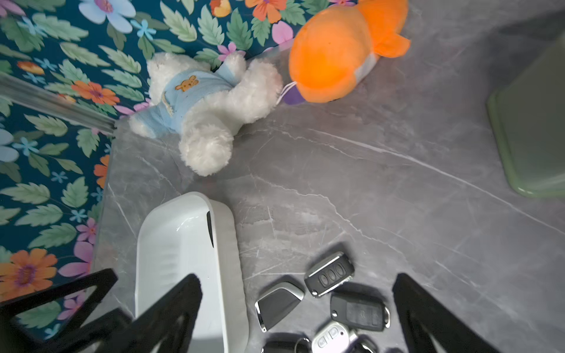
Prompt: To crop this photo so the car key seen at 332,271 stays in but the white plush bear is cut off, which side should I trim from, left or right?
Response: left

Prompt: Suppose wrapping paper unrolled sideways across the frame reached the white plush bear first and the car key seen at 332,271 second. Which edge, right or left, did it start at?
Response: left

